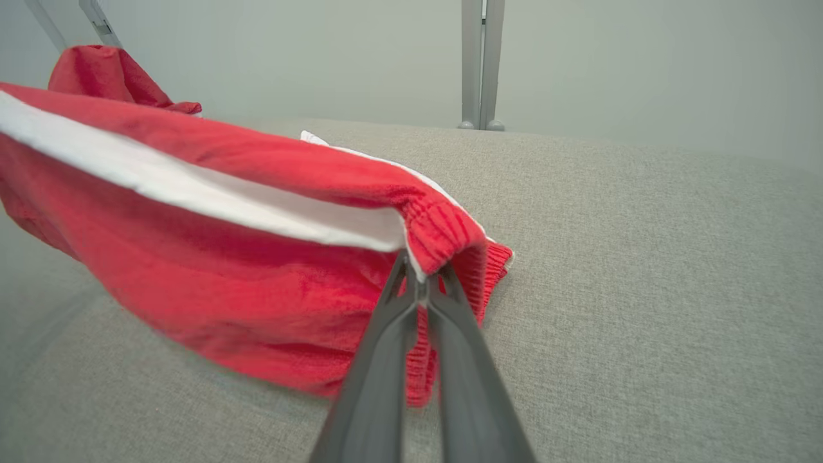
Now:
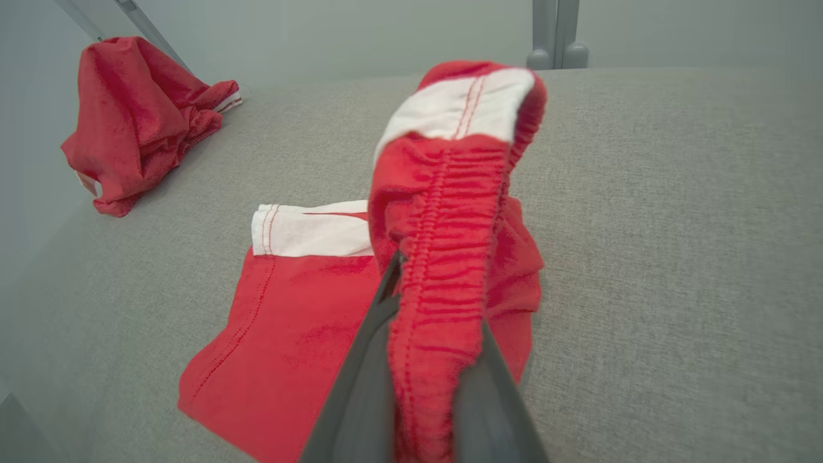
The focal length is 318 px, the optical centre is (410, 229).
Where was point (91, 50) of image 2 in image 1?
[75, 50]
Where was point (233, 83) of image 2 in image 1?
[197, 105]
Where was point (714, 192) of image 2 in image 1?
[554, 204]
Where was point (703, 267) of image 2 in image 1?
[540, 248]
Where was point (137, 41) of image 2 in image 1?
[119, 52]
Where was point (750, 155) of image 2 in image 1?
[582, 184]
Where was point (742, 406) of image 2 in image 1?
[556, 332]
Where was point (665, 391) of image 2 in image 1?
[505, 323]
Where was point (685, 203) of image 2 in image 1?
[534, 210]
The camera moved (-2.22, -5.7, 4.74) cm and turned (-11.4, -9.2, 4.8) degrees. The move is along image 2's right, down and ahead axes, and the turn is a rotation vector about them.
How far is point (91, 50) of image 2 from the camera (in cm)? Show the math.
Match in image 1: (75, 50)
Lens distortion: too large to triangulate
Estimated depth ≈ 27.6 cm
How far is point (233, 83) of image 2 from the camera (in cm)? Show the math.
Match in image 1: (197, 105)
Lens distortion: small
With the camera's turn undone = (197, 105) rotated by (11.4, 9.2, -4.8) degrees = (237, 58)
Disparity in y = 58 - 83 = -25 px
Pixels from centre = 58 - 229 = -171 px
Depth = (focal length * move down - pixels from centre * move ahead) / disparity = (318 * (-5.7) - (-171) * 4.74) / (-25) = (-1812.6 - (-810.54)) / (-25) = -1002.06 / (-25) = 40.1 cm
